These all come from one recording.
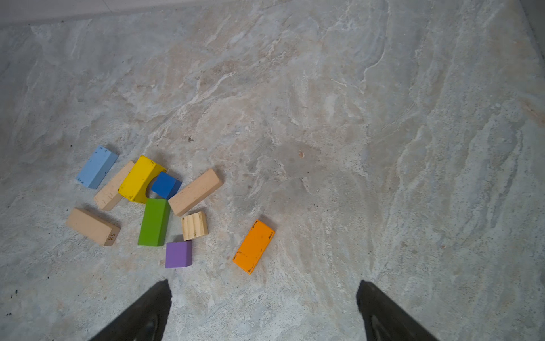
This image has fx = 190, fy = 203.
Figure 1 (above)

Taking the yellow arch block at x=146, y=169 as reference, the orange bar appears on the right side in the photo.
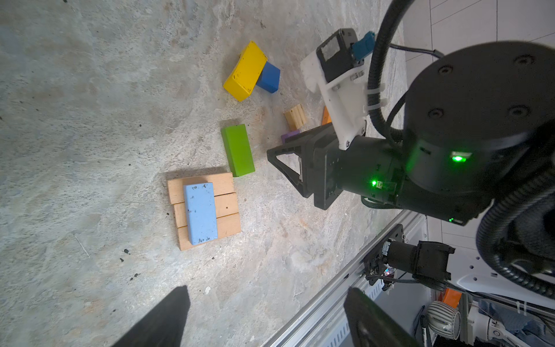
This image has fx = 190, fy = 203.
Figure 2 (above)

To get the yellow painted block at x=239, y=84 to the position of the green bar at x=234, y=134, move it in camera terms 0.01 meters left, 0.05 meters down and 0.01 meters forward.
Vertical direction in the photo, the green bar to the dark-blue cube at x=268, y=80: up.
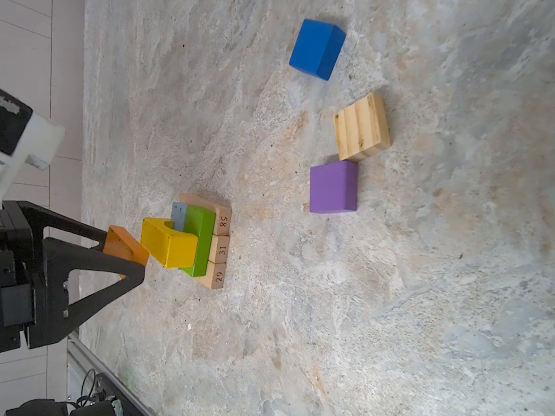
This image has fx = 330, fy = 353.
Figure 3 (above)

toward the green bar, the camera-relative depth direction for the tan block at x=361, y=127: farther
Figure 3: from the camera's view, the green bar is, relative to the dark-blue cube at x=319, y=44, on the left.
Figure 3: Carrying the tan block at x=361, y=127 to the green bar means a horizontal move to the left in the frame.
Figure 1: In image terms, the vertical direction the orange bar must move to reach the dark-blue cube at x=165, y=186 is up.
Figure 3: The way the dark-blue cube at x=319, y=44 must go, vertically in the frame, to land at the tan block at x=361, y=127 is down.
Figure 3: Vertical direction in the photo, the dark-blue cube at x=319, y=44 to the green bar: down.
